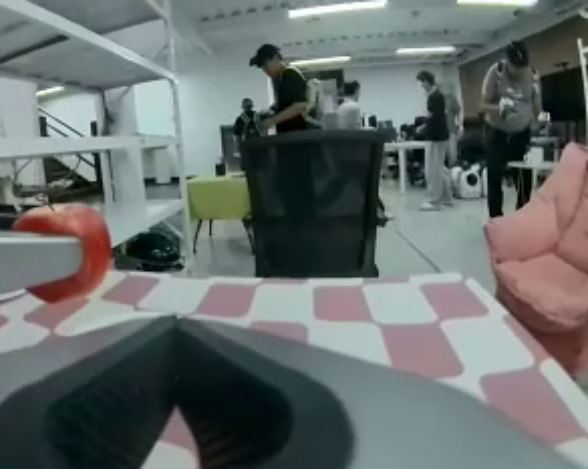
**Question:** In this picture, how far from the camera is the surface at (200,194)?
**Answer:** about 2.31 meters

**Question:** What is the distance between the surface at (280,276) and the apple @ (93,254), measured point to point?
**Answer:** about 1.09 meters

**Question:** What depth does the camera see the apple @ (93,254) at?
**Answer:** about 0.17 meters

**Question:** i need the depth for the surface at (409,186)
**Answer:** about 5.19 meters

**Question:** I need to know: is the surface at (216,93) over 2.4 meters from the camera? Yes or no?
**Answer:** yes

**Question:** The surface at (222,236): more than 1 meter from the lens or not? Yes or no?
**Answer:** yes

